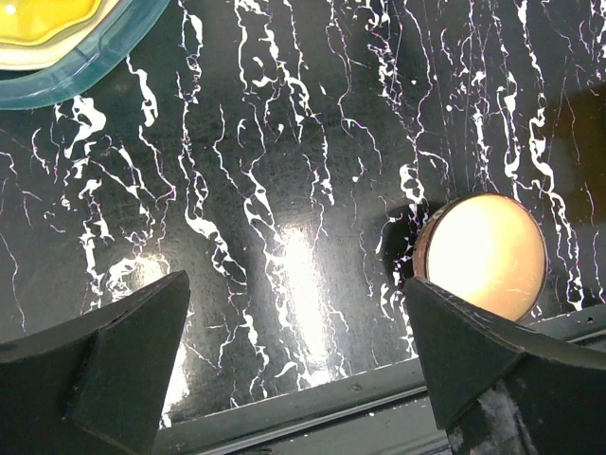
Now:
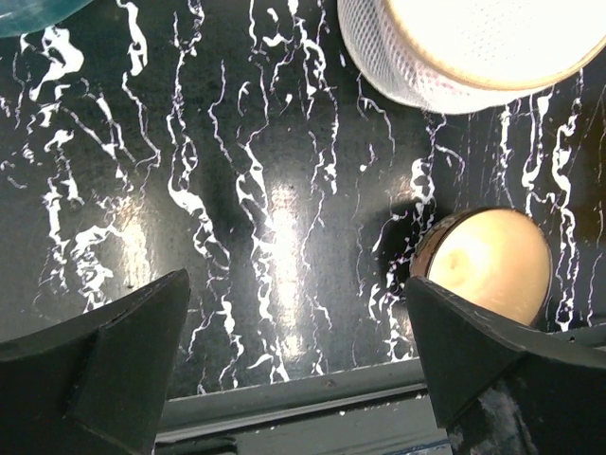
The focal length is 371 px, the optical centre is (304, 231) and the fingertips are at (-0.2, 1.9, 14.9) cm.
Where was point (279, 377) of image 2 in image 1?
[306, 383]
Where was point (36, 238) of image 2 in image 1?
[76, 275]
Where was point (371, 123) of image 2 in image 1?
[356, 139]
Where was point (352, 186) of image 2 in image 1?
[348, 196]
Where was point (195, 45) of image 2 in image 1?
[196, 94]
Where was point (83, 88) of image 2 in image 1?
[107, 142]
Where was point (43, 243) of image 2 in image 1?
[82, 278]
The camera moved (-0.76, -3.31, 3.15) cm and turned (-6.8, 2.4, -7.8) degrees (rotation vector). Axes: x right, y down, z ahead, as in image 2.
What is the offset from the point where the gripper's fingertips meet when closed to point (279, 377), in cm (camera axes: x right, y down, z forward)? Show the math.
Match in image 1: (306, 383)
Lens distortion: small
With the camera's turn undone = (306, 383) rotated by (6.8, -2.4, 7.8) degrees = (274, 332)
Shift in y = 332 - 377 = -45 px
Pixels from centre = 332 - 231 = 101 px
Depth = (focal length * move down - pixels from centre * move ahead) / shift = (371 * (-3.31) - 101 * 3.15) / (-45) = (-1228.01 - 318.15) / (-45) = -1546.16 / (-45) = 34.4 cm
Right of the camera: about -2.3 cm
Down from the camera: about 13.7 cm
Offset = (right, down, depth) - fingertips = (-2.3, 13.7, 34.4) - (-0.2, 1.9, 14.9) = (-2.1, 11.8, 19.5) cm
Between the fingers? no
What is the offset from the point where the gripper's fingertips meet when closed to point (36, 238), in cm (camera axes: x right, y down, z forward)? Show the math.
Match in image 1: (76, 275)
Lens distortion: small
With the camera's turn undone = (76, 275) rotated by (6.8, -2.4, 7.8) degrees = (54, 198)
Shift in y = 198 - 238 = -40 px
Pixels from centre = 198 - 231 = -33 px
Depth = (focal length * move down - pixels from centre * move ahead) / shift = (371 * (-3.31) - (-33) * 3.15) / (-40) = (-1228.01 - (-103.95)) / (-40) = -1124.06 / (-40) = 28.1 cm
Right of the camera: about -20.6 cm
Down from the camera: about 0.6 cm
Offset = (right, down, depth) - fingertips = (-20.6, 0.6, 28.1) - (-0.2, 1.9, 14.9) = (-20.4, -1.3, 13.2) cm
Between the fingers? no
